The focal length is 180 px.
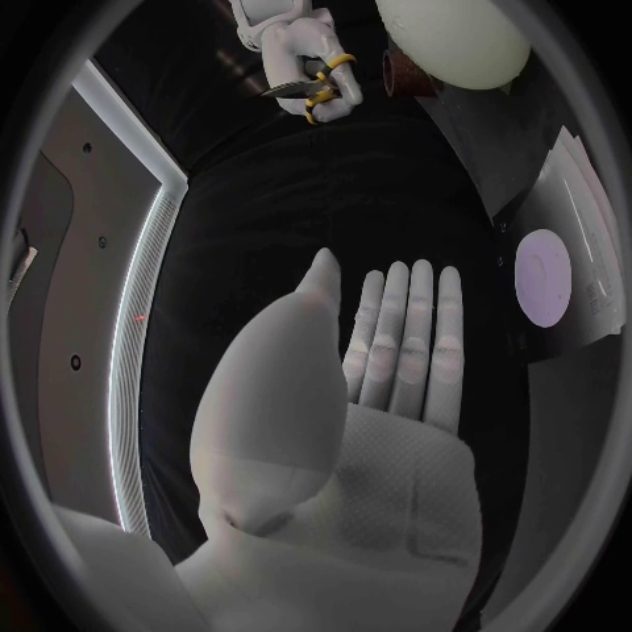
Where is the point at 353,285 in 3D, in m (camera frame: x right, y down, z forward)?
(0.111, -0.073, 0.558)

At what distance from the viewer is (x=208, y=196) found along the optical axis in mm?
994

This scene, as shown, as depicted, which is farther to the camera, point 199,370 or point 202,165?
point 202,165

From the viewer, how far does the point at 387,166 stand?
631 millimetres

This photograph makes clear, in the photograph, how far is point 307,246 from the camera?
2.108 feet

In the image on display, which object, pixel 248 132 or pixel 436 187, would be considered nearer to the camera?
pixel 436 187

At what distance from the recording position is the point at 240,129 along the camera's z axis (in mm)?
941

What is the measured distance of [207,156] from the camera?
3.456 feet

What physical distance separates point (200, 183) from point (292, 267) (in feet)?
3.864

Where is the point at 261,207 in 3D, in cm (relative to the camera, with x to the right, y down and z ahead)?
(-27.0, -40.6, 77.8)

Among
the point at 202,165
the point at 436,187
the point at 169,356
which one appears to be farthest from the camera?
the point at 202,165

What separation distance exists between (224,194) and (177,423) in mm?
1044

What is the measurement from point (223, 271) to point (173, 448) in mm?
741

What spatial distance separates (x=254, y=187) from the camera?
837mm

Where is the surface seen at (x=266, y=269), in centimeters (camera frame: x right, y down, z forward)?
(-19.9, -13.9, 67.2)

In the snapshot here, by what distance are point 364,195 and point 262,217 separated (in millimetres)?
449

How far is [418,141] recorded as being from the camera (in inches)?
24.35

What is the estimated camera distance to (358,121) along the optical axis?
740mm

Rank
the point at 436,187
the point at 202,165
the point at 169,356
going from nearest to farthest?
1. the point at 436,187
2. the point at 169,356
3. the point at 202,165

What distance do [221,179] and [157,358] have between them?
1.003 meters

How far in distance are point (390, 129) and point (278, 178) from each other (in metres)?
0.601

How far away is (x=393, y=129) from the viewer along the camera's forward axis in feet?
2.202

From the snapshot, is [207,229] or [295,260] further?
[207,229]
